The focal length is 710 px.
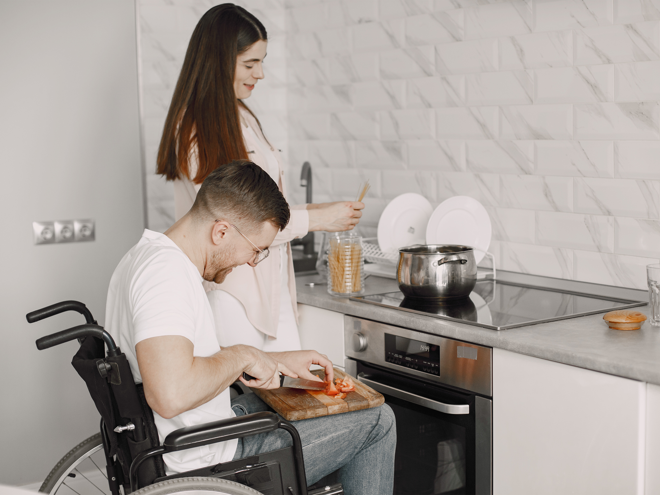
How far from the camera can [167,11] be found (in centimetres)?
306

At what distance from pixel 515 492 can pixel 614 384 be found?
17.4 inches

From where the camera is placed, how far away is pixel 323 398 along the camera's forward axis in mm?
1742

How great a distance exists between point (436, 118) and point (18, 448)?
211cm

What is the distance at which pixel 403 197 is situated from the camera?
270cm

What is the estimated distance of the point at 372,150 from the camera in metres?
2.99

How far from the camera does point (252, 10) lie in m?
3.32

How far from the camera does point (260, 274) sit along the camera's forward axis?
2.20m

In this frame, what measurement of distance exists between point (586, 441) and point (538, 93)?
1.18 m

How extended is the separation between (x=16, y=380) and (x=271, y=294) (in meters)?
1.28

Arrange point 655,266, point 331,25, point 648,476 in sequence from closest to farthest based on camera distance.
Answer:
point 648,476, point 655,266, point 331,25

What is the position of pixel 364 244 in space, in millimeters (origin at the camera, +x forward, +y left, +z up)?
(2879, -138, 14)

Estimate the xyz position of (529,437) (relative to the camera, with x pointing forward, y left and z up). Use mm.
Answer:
(1723, -486, -464)

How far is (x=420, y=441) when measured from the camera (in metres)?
2.08

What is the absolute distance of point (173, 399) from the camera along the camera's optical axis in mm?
1405

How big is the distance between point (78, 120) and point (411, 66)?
135 centimetres

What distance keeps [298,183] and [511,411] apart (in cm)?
195

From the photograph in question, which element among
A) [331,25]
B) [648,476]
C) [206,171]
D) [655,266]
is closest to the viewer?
[648,476]

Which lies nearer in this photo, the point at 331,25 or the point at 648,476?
the point at 648,476

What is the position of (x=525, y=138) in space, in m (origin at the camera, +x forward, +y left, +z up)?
(2.35, -0.65, 0.36)

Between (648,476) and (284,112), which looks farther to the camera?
(284,112)

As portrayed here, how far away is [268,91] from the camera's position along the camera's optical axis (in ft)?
11.2
